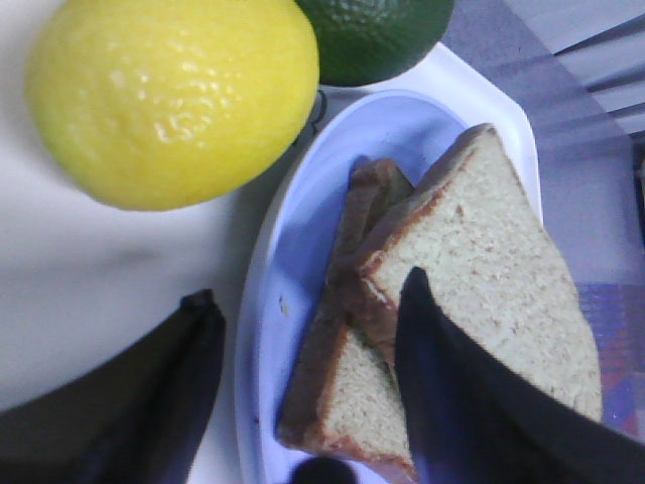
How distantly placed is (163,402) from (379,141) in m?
0.177

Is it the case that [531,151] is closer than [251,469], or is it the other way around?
[251,469]

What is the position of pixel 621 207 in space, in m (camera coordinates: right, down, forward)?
(0.411, -0.017, 0.687)

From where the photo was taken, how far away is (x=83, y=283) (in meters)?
0.136

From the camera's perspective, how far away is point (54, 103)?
0.115m

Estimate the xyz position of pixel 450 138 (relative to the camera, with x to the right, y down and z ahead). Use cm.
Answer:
(6.8, -4.3, 26.5)

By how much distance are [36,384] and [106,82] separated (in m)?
0.077

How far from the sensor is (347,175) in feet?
0.731

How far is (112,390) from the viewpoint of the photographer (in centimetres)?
7.5

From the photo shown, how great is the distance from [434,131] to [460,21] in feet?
0.484

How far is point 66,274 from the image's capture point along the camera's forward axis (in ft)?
0.437

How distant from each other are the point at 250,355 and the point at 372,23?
0.382 feet

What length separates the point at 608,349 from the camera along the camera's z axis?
540 millimetres

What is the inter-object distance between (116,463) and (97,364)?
0.077m

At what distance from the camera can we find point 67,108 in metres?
0.114

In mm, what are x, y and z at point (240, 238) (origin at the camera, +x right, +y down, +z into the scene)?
(-30, 7, 178)

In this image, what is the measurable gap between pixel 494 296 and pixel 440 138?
101 millimetres

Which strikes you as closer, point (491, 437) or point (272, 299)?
point (491, 437)

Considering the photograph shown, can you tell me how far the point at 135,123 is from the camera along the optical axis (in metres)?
0.113

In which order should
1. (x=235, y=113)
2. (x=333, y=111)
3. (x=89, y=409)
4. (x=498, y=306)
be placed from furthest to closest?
1. (x=333, y=111)
2. (x=498, y=306)
3. (x=235, y=113)
4. (x=89, y=409)

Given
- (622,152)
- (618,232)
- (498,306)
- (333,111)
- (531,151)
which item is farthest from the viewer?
(622,152)

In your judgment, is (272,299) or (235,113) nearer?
(235,113)

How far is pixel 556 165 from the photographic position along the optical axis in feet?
1.603
